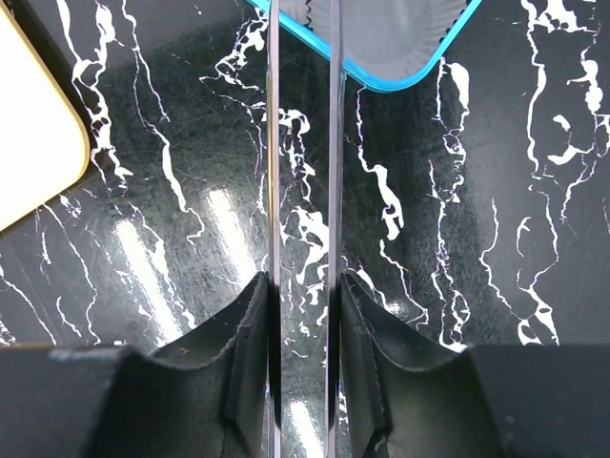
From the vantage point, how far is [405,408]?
53 mm

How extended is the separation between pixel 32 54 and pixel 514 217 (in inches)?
12.91

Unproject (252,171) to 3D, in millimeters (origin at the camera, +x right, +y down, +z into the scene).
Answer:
(-39, -42, 255)

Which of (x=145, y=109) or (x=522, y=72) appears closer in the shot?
(x=522, y=72)

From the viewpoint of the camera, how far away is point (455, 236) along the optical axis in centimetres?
25.1

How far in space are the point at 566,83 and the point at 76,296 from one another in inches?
15.13

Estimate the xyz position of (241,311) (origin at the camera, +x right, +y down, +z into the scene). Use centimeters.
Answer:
(-1.8, 2.1, 10.2)

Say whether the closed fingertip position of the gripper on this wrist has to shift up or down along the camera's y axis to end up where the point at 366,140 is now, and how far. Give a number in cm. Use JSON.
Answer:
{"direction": "up", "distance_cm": 7.8}

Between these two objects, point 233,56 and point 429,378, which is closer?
point 429,378

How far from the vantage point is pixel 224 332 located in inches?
3.45

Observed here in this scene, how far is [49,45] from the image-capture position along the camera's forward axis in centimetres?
24.6

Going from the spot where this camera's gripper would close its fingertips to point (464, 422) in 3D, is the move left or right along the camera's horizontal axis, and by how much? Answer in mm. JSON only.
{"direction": "right", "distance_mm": 17}

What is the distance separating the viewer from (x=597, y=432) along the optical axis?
2.9cm

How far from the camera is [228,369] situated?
0.218 feet

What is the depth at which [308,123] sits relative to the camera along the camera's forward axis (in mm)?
240

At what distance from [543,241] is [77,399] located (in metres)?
0.28

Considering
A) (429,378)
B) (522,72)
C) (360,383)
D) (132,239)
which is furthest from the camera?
(132,239)

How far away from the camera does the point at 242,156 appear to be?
253 millimetres

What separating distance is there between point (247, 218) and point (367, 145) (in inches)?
3.83

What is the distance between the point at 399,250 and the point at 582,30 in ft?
0.53

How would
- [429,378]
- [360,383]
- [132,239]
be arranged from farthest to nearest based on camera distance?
[132,239]
[360,383]
[429,378]

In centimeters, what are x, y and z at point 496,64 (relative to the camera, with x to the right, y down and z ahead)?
(10.9, -9.8, 21.5)

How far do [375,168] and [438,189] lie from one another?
0.143 ft

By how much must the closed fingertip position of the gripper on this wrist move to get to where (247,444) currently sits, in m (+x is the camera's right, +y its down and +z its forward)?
(-0.012, 0.029, -0.065)

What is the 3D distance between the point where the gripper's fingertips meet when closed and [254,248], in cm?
13.1

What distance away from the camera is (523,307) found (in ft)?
0.85

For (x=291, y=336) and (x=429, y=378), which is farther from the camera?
(x=291, y=336)
